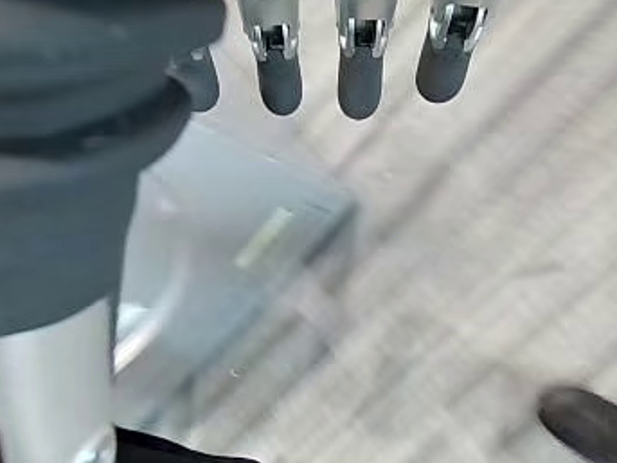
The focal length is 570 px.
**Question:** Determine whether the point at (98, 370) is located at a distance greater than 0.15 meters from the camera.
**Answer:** no

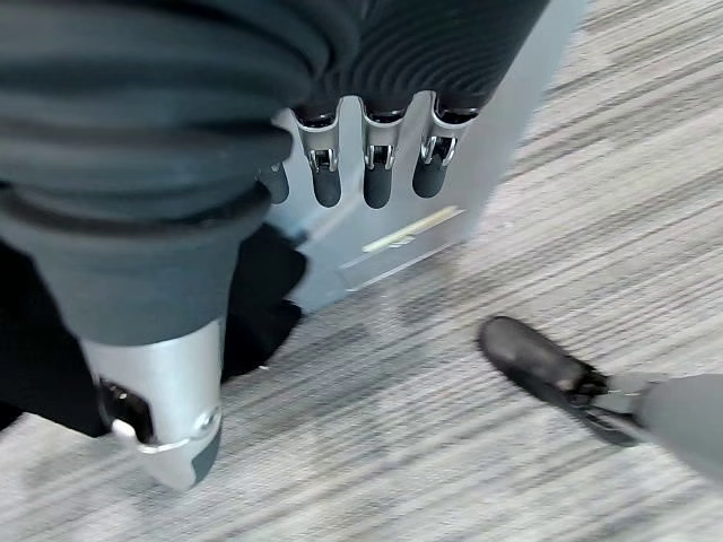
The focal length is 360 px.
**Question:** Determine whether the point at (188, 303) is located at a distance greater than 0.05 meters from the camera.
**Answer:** yes

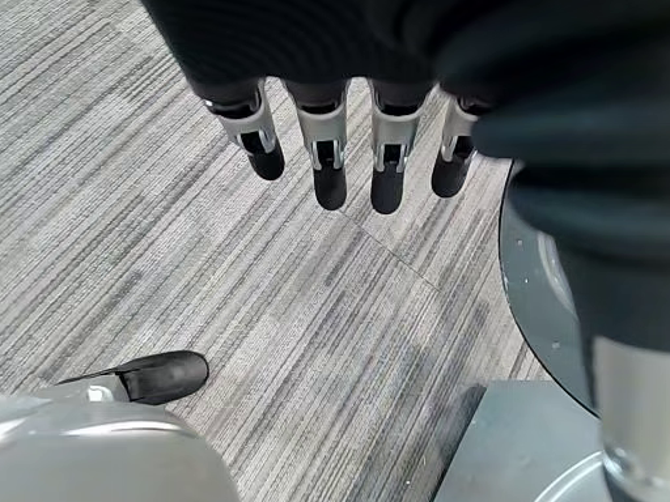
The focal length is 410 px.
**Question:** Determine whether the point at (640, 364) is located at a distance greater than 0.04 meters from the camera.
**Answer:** yes

